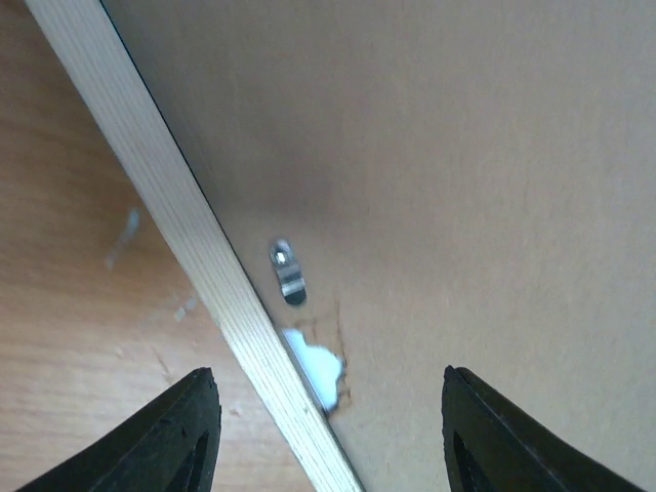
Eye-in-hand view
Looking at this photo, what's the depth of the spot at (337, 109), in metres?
Looks like 0.139 m.

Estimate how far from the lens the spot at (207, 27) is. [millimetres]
120 mm or so.

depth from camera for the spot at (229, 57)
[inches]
About 4.9 in from the camera.

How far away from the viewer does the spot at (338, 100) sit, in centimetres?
That's 13.9 cm.

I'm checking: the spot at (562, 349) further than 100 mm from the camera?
Yes.

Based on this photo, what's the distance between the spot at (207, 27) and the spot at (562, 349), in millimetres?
About 210 mm.

